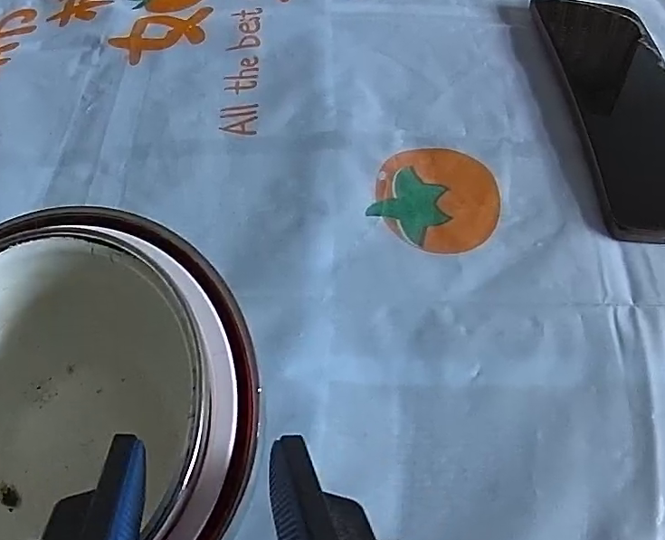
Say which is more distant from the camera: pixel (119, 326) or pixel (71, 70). My answer is pixel (71, 70).
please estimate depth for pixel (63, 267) 146 millimeters, roughly.
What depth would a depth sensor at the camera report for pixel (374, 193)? Its depth is about 228 millimeters.
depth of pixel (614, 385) Its depth is about 186 millimeters.
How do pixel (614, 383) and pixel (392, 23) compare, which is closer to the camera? Pixel (614, 383) is the nearer one.
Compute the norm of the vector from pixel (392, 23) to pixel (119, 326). 224 millimeters or so.
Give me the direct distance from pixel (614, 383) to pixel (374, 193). Somewhere around 122 millimeters.
